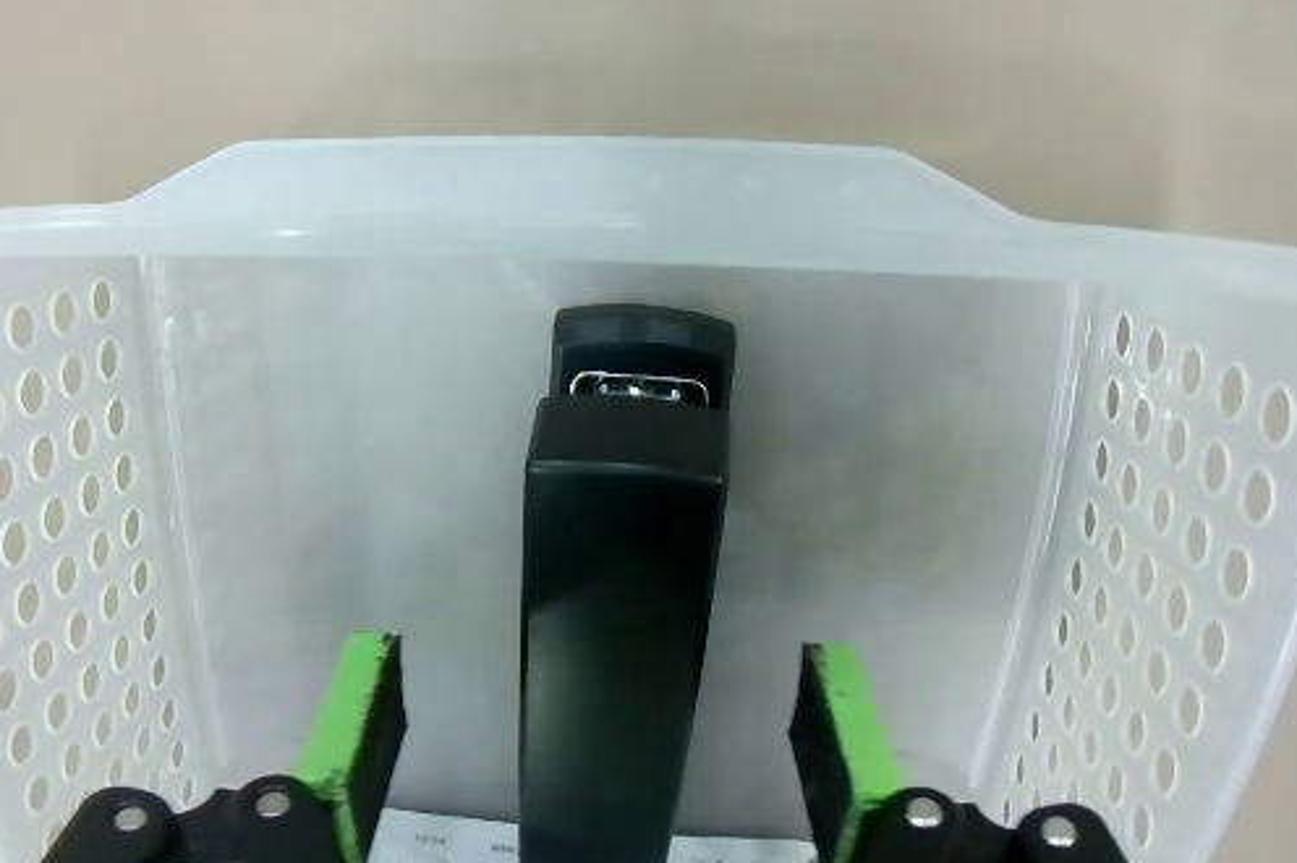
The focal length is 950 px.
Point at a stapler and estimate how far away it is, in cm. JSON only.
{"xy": [621, 605], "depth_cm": 14.5}
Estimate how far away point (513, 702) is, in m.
0.20
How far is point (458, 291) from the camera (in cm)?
18.1
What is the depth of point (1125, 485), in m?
0.15
